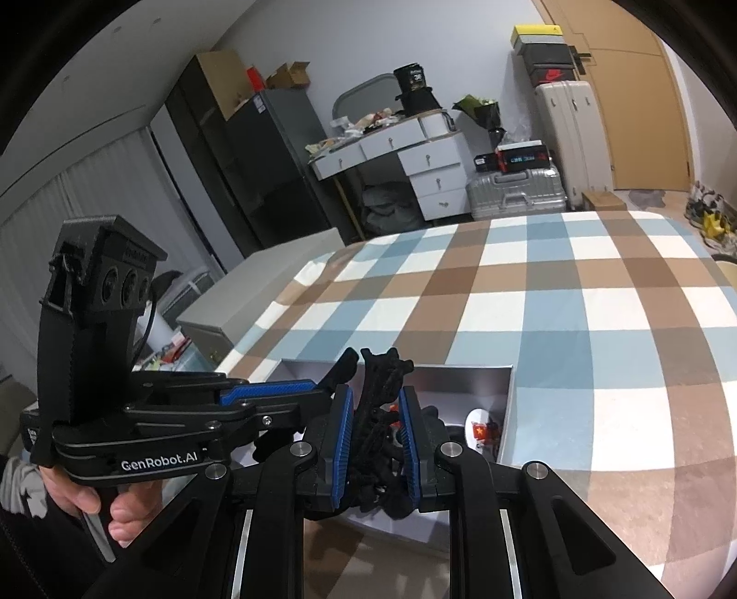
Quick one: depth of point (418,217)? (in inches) 68.9 in
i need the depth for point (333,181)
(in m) 1.915 m
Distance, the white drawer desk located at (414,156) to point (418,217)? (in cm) 43.8 cm
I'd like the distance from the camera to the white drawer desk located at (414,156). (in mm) 1396 mm
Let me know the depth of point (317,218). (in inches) 76.1 in
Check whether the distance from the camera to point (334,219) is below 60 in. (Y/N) N
